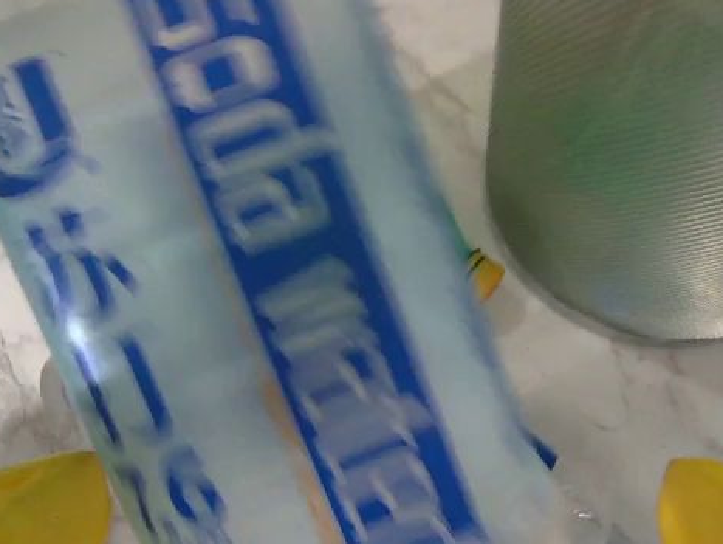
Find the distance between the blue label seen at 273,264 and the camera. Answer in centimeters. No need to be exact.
approx. 7 centimeters
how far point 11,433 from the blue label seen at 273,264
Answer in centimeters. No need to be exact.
approx. 37 centimeters
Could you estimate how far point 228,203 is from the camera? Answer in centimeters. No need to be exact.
approx. 7 centimeters
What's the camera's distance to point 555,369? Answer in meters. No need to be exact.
approx. 0.36 meters
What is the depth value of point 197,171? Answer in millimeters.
approx. 67 millimeters
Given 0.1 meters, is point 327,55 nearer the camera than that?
yep
